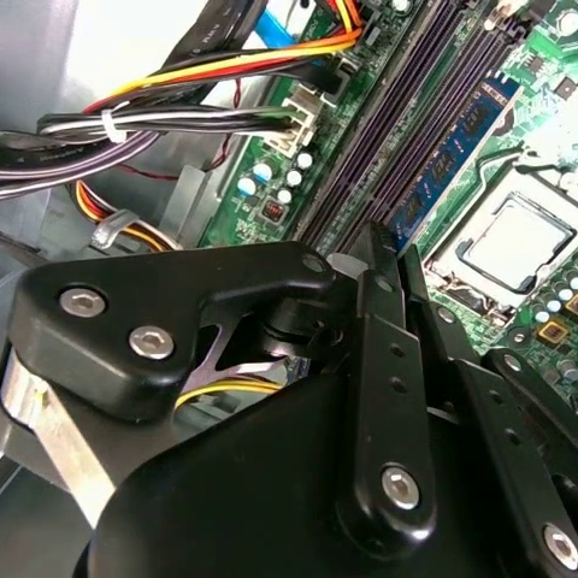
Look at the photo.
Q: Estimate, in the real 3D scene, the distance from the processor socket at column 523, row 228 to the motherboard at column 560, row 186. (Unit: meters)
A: 0.022 meters
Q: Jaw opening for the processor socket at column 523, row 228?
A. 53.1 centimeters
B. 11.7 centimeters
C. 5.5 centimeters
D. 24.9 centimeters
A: C.
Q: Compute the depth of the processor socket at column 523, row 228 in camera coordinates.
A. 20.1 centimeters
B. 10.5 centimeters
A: A.
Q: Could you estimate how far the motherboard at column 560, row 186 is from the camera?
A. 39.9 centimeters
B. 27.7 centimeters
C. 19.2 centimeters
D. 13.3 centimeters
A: C.
